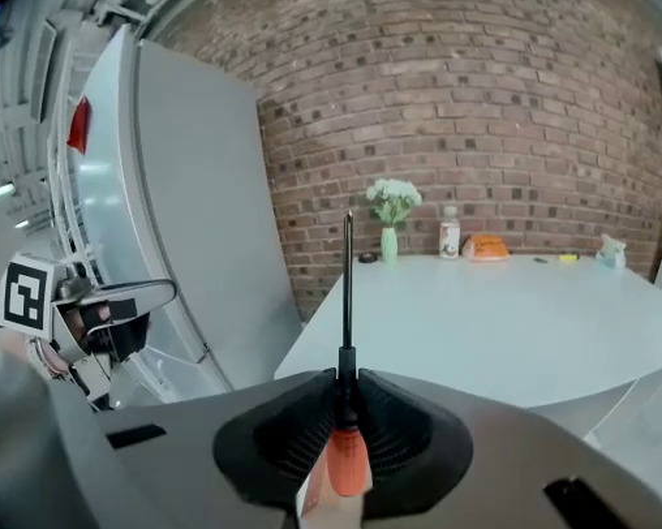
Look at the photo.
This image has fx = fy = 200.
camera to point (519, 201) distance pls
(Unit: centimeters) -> Depth: 53.9cm.
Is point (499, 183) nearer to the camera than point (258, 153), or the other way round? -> That's point (499, 183).
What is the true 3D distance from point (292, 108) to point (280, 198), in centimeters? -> That's roughly 38.5cm.
